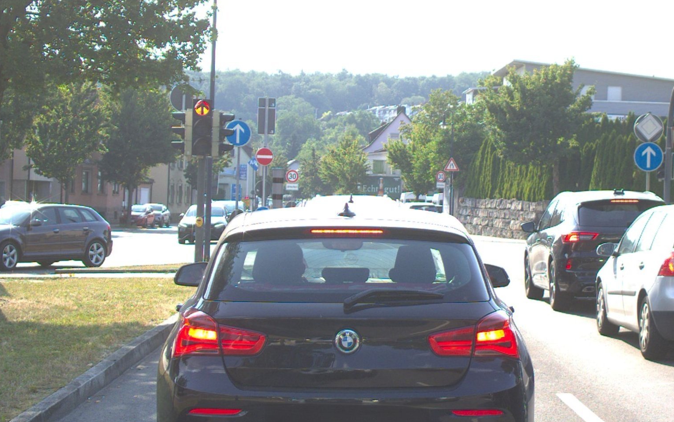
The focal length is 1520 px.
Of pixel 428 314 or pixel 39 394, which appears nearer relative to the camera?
pixel 428 314

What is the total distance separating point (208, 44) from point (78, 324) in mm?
4222

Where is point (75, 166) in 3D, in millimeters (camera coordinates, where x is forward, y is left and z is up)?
(78782, 13538, 2296)

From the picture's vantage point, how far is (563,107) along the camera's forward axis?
62551 millimetres

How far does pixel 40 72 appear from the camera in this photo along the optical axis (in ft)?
56.5

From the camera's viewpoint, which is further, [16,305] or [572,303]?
[572,303]

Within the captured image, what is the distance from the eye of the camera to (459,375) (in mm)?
6484

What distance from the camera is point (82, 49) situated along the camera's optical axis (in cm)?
1794

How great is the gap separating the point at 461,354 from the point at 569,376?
6499 millimetres

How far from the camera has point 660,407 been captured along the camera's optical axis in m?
11.0

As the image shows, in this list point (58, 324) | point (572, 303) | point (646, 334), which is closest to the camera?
point (646, 334)

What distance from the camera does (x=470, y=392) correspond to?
6.53 metres

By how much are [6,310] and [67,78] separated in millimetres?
2825

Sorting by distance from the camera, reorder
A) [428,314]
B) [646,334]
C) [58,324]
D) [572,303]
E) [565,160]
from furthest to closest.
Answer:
[565,160] > [572,303] > [58,324] > [646,334] > [428,314]

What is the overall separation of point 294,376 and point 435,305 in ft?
2.29

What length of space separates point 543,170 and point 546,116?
291 inches

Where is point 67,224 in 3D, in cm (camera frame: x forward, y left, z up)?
(3292, 584, -30)

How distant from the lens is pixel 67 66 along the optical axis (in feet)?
56.6

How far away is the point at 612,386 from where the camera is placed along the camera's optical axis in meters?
12.2

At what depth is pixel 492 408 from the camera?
6.47 meters

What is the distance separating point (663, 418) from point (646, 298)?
430 cm

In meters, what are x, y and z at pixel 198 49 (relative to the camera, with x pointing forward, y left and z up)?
(19.03, 1.74, 2.00)

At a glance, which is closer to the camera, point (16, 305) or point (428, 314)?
point (428, 314)
